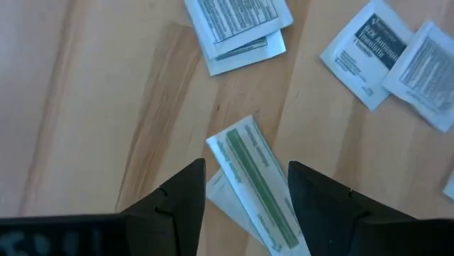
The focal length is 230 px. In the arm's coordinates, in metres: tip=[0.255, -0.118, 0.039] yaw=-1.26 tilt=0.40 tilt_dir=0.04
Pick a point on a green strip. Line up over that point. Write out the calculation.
Green strip: at (247, 153)
Where the gripper would land: (239, 162)
Offset right in the picture ≈ 0.005 m
Offset up in the picture ≈ 0.006 m
Picture right, in the arm's axes = (cos(yaw), sin(yaw)) = (cos(-1.26), sin(-1.26)) = (0.306, -0.952)
Picture up, in the arm's axes = (-sin(yaw), cos(yaw)) = (0.952, 0.306)
Move = offset right × picture right + offset up × picture up = 0.005 × (0.306, -0.952) + 0.006 × (0.952, 0.306) = (0.007, -0.003) m
New position = tip + move = (0.255, -0.118) + (0.007, -0.003) = (0.262, -0.121) m
Length of the move = √(0.007² + (-0.003)²) = 0.008 m
Already lined up (within 0.02 m)? 0.008 < 0.02, so yes
